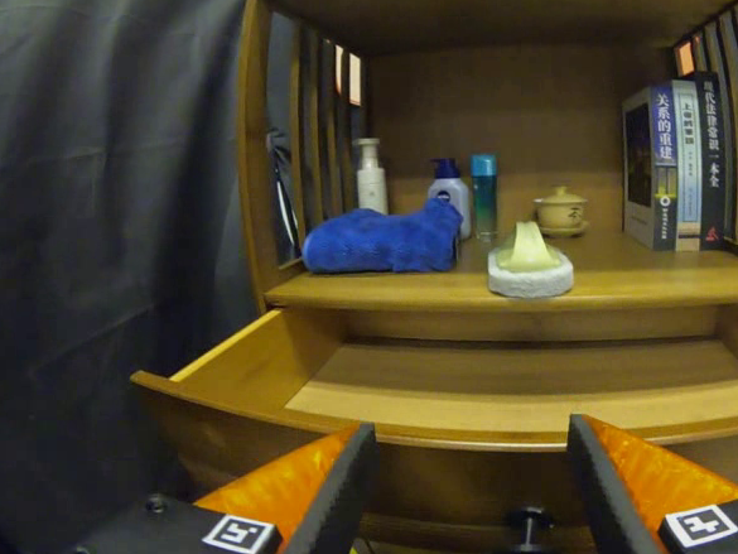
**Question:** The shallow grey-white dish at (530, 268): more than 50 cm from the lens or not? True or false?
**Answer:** false

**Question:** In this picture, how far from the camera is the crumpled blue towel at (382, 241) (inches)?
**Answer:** I'd estimate 17.3 in.

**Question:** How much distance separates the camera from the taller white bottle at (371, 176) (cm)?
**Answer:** 63.2 cm.

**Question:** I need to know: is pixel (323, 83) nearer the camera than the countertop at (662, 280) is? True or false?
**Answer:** false

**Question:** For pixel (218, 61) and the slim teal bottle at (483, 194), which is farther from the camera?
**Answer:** It's pixel (218, 61).

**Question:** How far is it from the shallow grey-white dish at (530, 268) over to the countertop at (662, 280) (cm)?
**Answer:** About 14.2 cm, straight-line.

